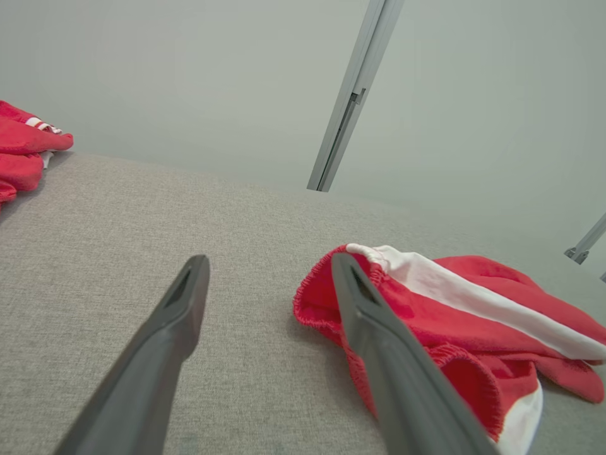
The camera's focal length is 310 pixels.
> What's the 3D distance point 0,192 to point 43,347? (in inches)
About 6.0 in apart.
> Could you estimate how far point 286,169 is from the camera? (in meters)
Roughly 0.773 m.
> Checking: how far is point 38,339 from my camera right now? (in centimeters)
16.0 cm, roughly.
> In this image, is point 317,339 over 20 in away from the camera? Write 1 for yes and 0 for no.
0
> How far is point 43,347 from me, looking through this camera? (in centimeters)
15.7 cm from the camera.
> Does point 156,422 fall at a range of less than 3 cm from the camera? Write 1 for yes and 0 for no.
0
